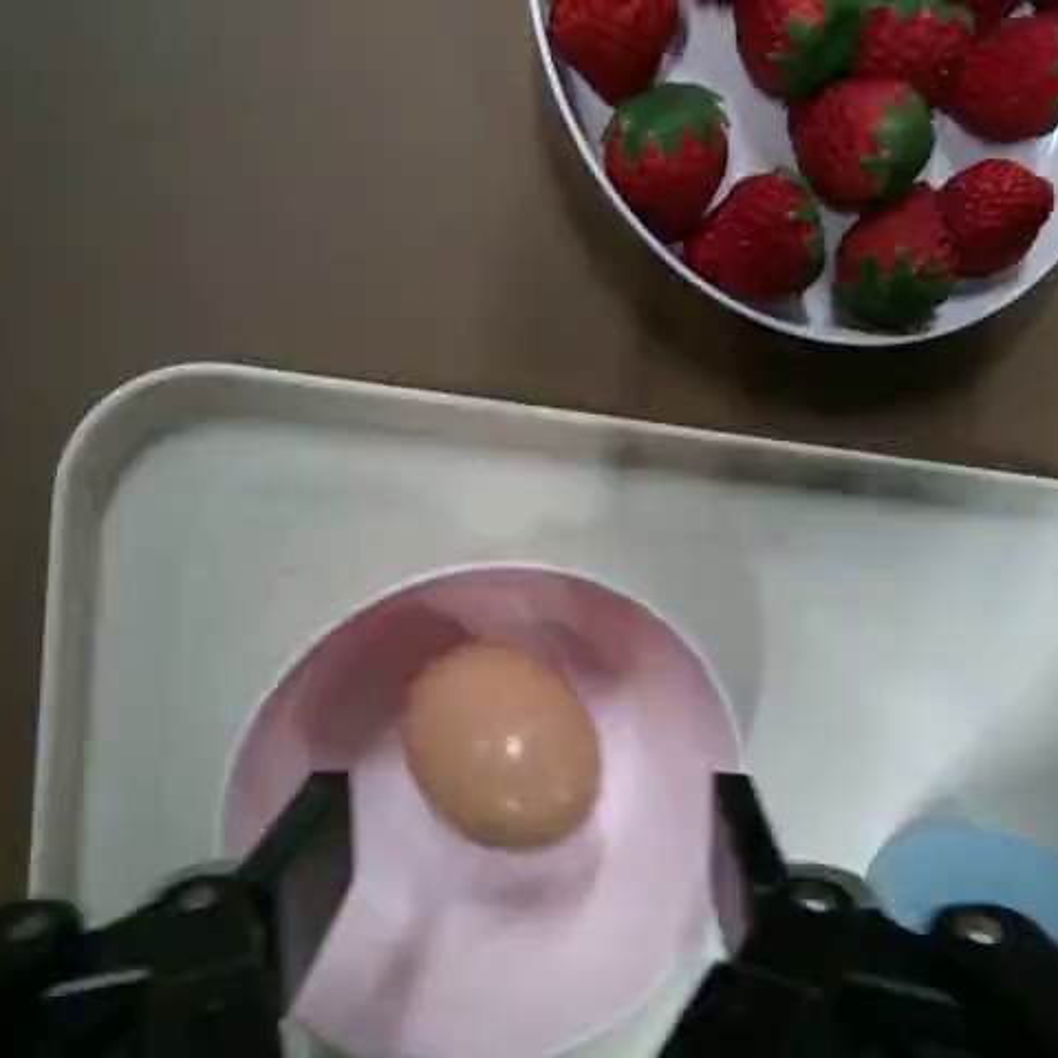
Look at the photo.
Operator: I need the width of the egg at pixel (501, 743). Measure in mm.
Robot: 46 millimetres
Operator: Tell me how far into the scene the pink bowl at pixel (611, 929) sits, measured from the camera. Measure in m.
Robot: 0.227 metres
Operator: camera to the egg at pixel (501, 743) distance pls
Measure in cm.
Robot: 16.8 centimetres
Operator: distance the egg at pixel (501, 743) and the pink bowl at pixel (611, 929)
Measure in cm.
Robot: 9.0 centimetres
